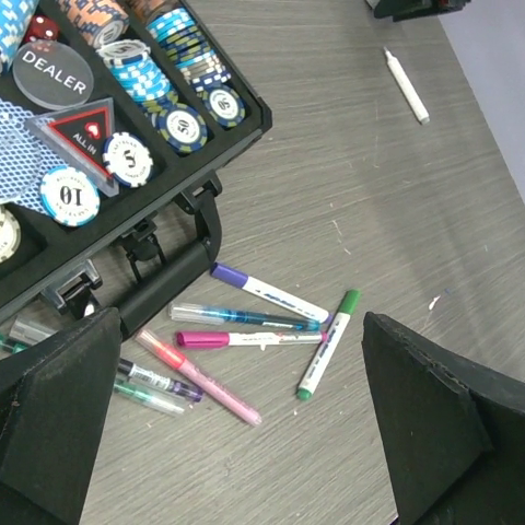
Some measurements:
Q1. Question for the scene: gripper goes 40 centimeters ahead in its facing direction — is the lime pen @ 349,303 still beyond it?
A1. Nope

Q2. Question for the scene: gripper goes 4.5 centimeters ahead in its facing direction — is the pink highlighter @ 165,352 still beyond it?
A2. Yep

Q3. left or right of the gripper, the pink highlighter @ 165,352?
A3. Left

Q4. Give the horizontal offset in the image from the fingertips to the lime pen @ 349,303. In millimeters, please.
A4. 99 millimeters to the right

